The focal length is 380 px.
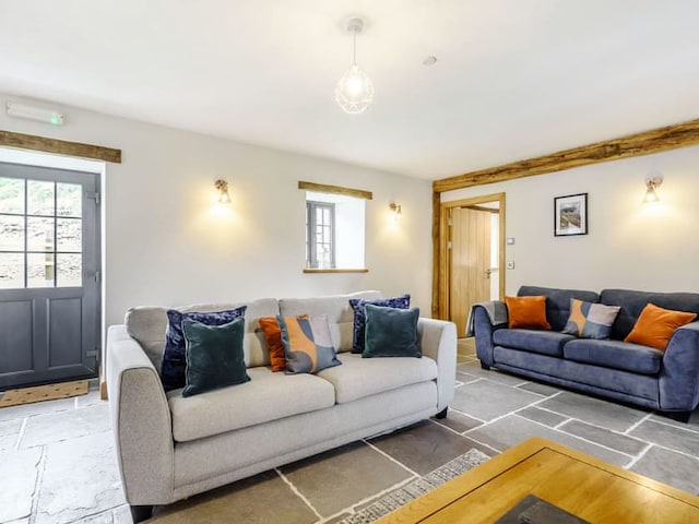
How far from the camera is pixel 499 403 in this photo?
3.17 metres

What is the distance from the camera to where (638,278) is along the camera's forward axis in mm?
3871

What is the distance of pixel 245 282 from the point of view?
411 cm

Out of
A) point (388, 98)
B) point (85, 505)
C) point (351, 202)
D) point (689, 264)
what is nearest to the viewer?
point (85, 505)

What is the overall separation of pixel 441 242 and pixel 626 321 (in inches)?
108

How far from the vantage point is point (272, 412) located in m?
2.03

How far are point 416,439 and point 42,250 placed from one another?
12.3 ft

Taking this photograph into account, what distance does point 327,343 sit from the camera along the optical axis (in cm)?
260

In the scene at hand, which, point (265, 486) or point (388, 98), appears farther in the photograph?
point (388, 98)

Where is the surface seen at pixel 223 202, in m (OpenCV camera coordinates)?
(-1.32, -0.62, 3.93)

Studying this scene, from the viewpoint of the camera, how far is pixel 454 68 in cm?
254

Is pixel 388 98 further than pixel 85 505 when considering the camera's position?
Yes

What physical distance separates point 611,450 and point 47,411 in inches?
161

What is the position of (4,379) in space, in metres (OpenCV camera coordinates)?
(-3.16, 1.08, 3.46)

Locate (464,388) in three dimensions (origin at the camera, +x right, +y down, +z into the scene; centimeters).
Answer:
(109, 119, 356)

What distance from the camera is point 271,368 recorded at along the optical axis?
2549 mm

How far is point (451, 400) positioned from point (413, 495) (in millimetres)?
1091

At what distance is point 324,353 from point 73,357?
2.88m

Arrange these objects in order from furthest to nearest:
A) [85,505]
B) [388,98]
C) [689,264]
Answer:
[689,264]
[388,98]
[85,505]

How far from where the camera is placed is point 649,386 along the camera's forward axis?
2.94 meters

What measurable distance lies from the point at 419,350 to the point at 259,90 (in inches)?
92.2

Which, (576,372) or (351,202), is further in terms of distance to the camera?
(351,202)

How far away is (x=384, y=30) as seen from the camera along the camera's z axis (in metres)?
2.12
